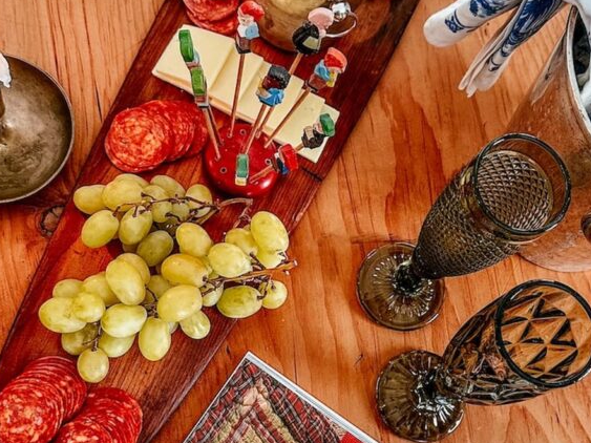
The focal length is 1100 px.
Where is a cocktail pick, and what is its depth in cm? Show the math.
Pixel: (244, 47)
Endpoints: (228, 135), (252, 0)
Span in the image = √((252 - 228)² + (135 - 0)²) = 137 px
Physical span ≈ 8.1 cm
Depth = focal length · physical span / span in the image = 1100 · 8.1 / 137 = 65.0 cm
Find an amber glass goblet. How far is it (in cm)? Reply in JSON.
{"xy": [492, 361], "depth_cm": 63.7}
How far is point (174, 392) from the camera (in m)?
0.70
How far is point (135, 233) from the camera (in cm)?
67.3
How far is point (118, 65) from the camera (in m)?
0.75
